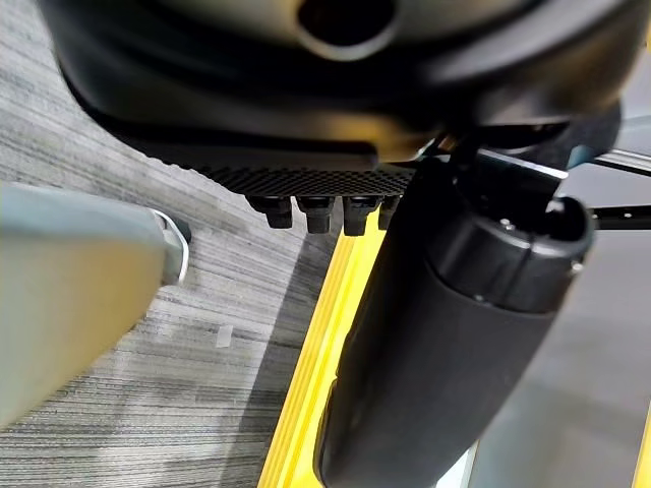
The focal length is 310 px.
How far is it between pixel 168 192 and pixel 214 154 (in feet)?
1.703

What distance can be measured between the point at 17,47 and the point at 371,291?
0.626 meters

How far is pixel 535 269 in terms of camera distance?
0.050 meters

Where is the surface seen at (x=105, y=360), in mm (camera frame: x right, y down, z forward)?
(-360, 154, 475)

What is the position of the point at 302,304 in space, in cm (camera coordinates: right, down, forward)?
(-8.0, 9.7, 66.2)

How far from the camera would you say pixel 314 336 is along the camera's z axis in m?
0.482

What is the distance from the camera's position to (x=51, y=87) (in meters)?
0.424

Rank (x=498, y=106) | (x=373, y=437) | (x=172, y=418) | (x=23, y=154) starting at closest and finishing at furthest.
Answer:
(x=498, y=106), (x=373, y=437), (x=23, y=154), (x=172, y=418)

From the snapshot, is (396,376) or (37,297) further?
(37,297)

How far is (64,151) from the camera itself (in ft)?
1.436

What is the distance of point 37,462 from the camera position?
0.435m

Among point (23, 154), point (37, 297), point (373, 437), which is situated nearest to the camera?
point (373, 437)

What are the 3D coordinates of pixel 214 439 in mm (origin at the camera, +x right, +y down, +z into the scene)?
(-233, 335, 576)

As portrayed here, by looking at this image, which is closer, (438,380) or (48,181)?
(438,380)

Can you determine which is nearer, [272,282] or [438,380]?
[438,380]

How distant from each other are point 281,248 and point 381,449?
572mm

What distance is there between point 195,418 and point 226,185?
598mm

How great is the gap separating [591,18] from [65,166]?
0.595m

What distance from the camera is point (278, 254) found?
623 millimetres

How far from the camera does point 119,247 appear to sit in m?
0.170

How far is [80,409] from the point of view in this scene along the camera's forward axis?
46.2 centimetres

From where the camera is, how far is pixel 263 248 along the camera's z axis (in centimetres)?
60.5
